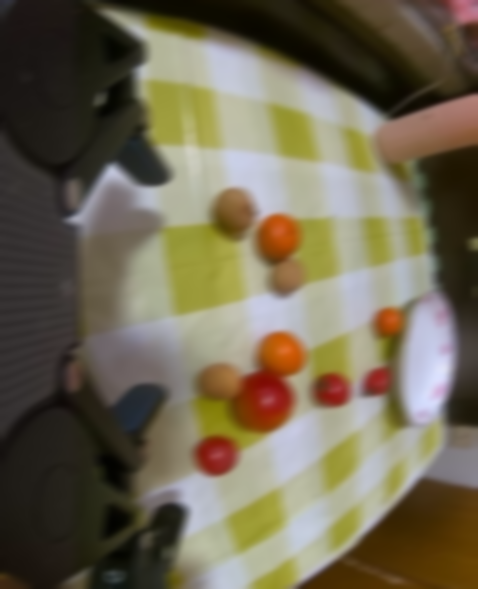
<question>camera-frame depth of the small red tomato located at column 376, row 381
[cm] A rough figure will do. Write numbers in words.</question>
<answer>twenty-nine centimetres</answer>
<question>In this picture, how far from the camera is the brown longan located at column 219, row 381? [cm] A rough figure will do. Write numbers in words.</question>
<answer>nineteen centimetres</answer>
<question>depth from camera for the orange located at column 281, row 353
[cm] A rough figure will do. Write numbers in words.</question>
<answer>twenty-one centimetres</answer>
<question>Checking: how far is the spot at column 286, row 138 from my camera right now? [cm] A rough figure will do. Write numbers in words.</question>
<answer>twenty-five centimetres</answer>
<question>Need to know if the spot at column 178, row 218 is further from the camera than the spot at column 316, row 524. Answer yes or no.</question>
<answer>no</answer>
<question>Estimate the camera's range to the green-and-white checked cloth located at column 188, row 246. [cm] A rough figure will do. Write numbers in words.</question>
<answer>twenty centimetres</answer>
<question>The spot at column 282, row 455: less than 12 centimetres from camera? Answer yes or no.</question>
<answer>no</answer>
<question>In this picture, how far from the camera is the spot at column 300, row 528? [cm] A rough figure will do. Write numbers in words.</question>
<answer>twenty-five centimetres</answer>
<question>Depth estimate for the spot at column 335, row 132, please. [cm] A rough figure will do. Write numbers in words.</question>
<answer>twenty-nine centimetres</answer>
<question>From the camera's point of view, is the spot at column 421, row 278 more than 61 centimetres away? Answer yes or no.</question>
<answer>no</answer>
